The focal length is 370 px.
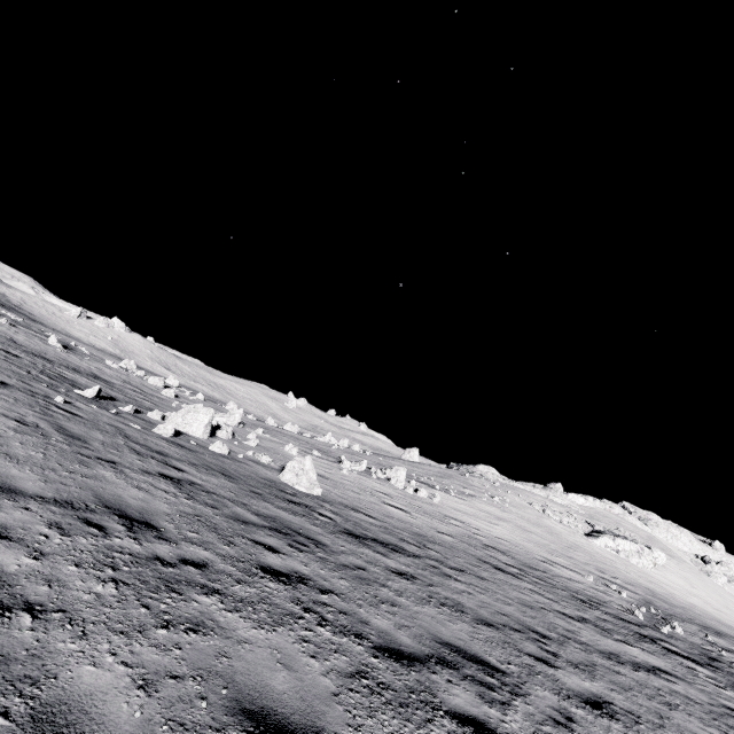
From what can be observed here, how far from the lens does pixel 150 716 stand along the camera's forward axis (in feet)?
8.43

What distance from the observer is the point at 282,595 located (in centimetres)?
518

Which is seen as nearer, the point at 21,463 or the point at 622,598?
the point at 21,463

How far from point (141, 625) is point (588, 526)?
60.3 meters

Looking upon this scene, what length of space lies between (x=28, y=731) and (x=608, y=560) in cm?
4785

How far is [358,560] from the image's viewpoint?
8.49 m

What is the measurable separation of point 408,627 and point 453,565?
22.8 ft

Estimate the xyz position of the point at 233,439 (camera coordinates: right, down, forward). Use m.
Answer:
(-7.24, 3.95, 19.89)

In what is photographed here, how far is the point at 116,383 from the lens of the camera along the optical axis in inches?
880

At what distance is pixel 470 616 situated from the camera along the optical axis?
26.2ft

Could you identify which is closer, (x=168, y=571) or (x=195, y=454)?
(x=168, y=571)

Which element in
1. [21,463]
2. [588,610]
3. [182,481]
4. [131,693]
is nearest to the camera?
[131,693]

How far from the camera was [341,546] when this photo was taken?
8.99 m

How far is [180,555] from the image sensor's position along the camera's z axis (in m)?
5.03

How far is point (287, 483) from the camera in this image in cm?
1412

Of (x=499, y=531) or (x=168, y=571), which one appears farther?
(x=499, y=531)

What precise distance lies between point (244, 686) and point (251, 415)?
39968 mm

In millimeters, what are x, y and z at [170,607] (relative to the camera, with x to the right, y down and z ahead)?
(-2061, 2518, 3846)

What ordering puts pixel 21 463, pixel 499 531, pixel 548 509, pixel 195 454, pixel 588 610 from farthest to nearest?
pixel 548 509
pixel 499 531
pixel 588 610
pixel 195 454
pixel 21 463

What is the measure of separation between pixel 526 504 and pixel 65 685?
173 feet

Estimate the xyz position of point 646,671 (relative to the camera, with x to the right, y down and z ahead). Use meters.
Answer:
(7.25, 7.90, 9.52)

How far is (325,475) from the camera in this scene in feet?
67.9

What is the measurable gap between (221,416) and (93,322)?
69061 millimetres
